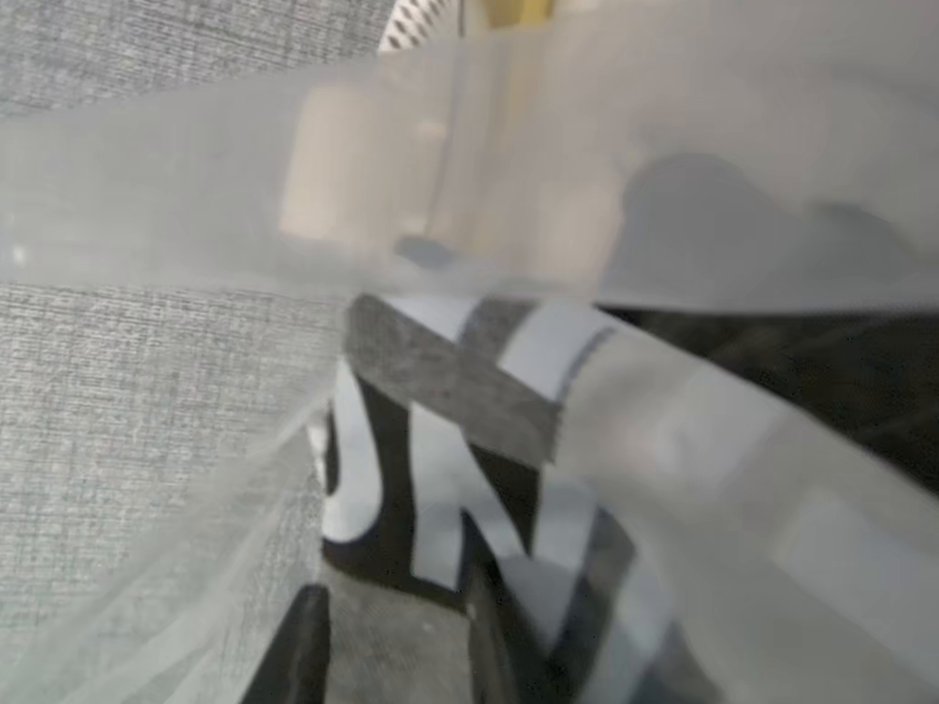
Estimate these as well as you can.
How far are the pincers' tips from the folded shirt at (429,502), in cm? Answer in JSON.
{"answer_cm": 1.9}

